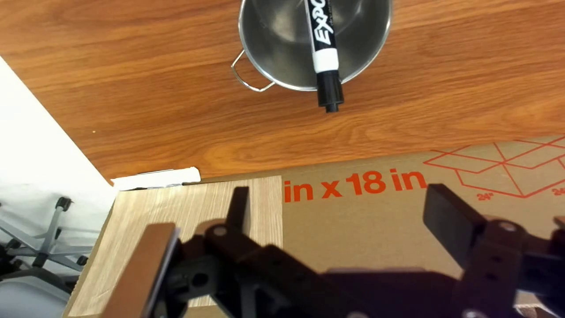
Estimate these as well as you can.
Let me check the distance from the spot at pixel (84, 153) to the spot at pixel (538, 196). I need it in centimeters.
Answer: 48.2 cm
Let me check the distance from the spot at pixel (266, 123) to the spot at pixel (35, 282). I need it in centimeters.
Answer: 161.7 cm
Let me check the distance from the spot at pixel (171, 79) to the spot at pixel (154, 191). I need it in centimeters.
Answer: 17.0 cm
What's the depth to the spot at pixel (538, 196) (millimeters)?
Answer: 314 mm
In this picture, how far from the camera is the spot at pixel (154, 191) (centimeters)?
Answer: 41.4 cm
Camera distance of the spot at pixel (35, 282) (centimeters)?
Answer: 141.6 cm
